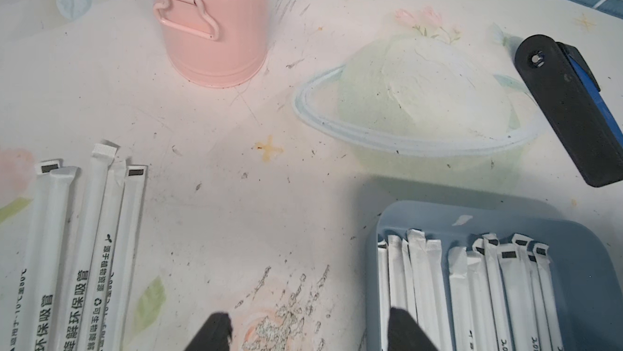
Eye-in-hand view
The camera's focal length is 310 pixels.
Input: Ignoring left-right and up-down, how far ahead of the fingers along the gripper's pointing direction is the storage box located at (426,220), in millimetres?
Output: 130 millimetres
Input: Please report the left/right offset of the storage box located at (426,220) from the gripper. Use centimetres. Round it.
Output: 9 centimetres to the right
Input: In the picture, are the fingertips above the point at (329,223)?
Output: no
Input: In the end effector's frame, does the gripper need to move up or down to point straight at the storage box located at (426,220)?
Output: down
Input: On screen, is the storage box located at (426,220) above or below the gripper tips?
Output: above
